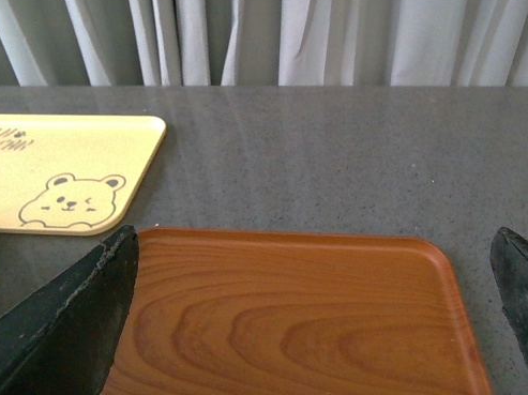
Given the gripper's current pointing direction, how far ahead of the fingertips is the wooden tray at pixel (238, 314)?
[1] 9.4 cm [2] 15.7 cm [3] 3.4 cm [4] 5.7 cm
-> 2
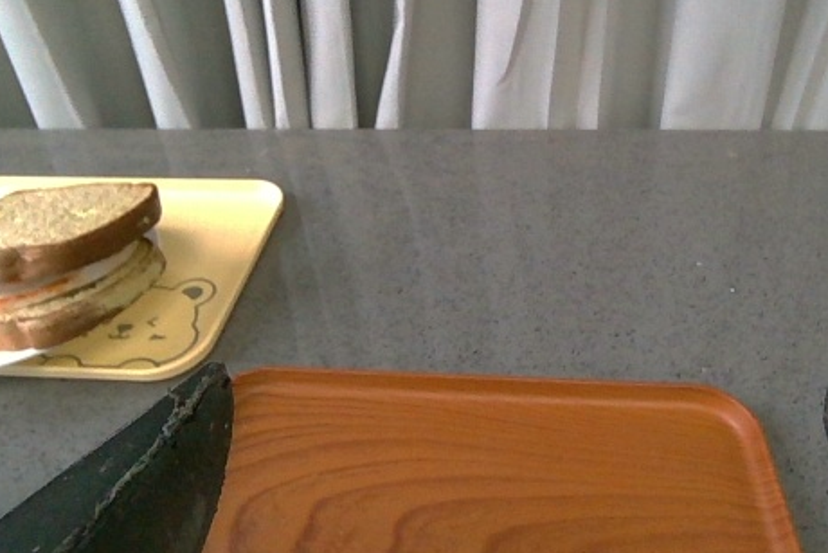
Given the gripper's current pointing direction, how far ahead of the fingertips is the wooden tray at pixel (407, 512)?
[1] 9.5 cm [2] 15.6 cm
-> 2
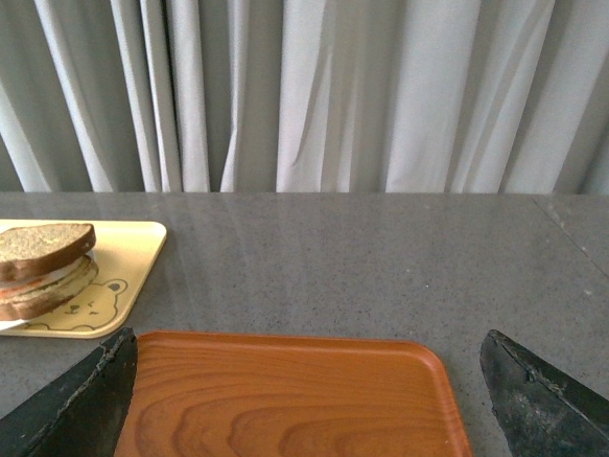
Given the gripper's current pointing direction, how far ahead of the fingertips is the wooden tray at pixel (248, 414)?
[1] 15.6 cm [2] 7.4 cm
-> 1
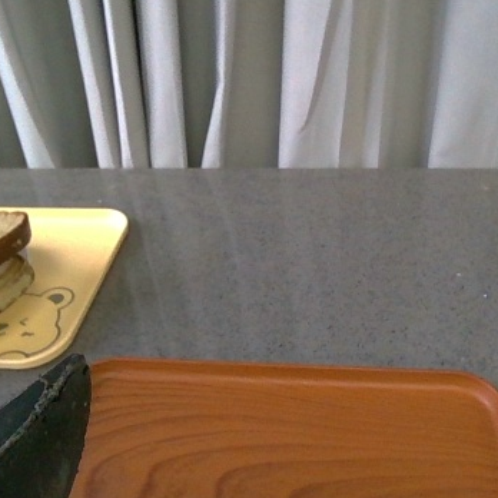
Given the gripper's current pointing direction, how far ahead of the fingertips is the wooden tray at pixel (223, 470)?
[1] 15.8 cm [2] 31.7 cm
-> 1
